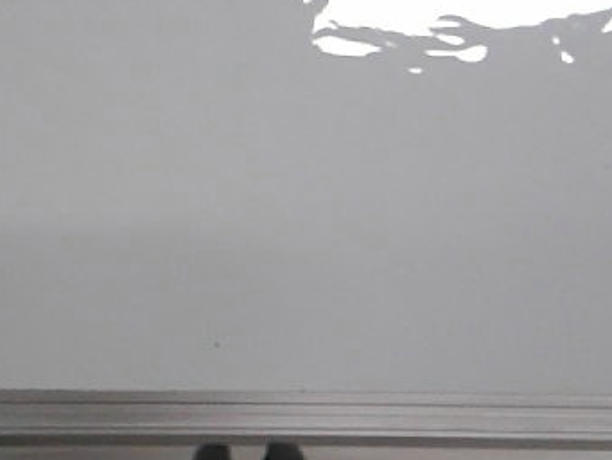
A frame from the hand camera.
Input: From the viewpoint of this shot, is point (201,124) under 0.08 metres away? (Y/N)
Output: N
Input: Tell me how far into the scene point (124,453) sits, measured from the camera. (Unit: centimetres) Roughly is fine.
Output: 18 centimetres
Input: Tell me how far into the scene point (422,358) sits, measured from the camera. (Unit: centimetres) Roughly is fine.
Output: 19 centimetres
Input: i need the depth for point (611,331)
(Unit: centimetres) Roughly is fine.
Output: 19 centimetres
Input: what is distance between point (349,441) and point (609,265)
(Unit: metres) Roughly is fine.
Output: 0.07 metres
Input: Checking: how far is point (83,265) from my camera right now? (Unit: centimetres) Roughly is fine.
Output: 19 centimetres
